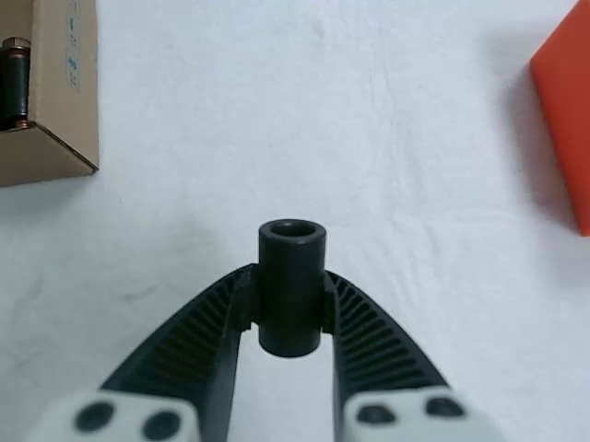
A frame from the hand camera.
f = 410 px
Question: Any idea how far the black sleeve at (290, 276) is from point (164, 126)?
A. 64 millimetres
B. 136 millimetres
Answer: B. 136 millimetres

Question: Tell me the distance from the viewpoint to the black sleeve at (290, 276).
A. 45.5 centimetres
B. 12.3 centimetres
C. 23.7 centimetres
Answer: B. 12.3 centimetres

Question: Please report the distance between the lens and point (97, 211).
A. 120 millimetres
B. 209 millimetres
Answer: B. 209 millimetres

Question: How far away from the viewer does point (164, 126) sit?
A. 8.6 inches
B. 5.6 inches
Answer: A. 8.6 inches

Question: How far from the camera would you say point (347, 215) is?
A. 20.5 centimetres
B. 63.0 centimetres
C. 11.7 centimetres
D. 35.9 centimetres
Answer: A. 20.5 centimetres

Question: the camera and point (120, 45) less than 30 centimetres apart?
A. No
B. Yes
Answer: B. Yes

